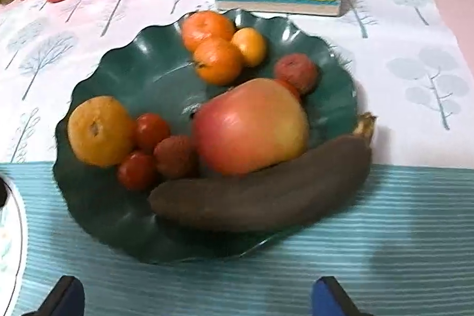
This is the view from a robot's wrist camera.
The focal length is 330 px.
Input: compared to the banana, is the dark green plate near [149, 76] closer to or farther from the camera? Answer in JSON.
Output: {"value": "farther"}
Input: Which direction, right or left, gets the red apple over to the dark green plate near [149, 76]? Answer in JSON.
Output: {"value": "left"}
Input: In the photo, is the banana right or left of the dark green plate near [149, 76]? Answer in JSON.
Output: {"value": "right"}
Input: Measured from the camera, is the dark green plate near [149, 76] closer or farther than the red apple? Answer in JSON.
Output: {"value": "farther"}
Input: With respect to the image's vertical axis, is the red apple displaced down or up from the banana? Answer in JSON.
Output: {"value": "up"}
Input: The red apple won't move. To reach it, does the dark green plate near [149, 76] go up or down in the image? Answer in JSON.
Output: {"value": "down"}
